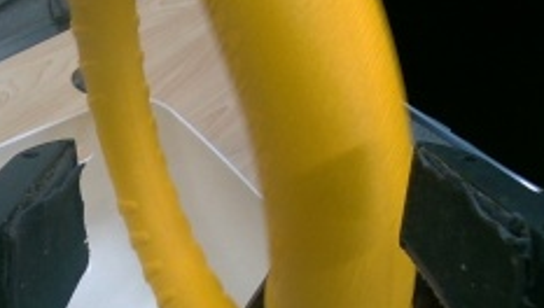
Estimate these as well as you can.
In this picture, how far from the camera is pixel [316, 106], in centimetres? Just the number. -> 10.4
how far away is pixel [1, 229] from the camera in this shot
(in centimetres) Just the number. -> 6.8
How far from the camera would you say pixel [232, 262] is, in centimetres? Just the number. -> 42.2
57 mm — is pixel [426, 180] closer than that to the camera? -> no
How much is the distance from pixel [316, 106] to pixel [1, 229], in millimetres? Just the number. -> 63
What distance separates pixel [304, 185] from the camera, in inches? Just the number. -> 4.4
